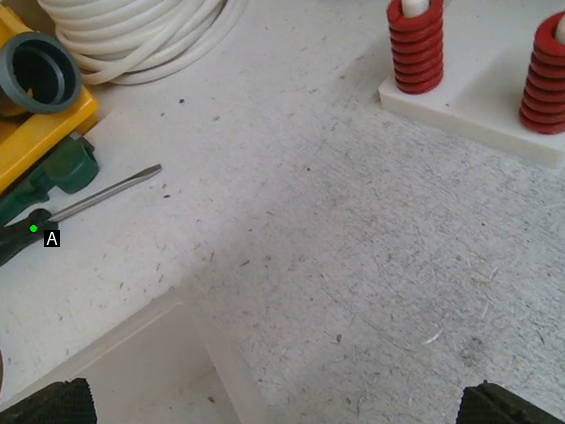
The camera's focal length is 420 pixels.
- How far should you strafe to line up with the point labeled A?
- left: 195 mm
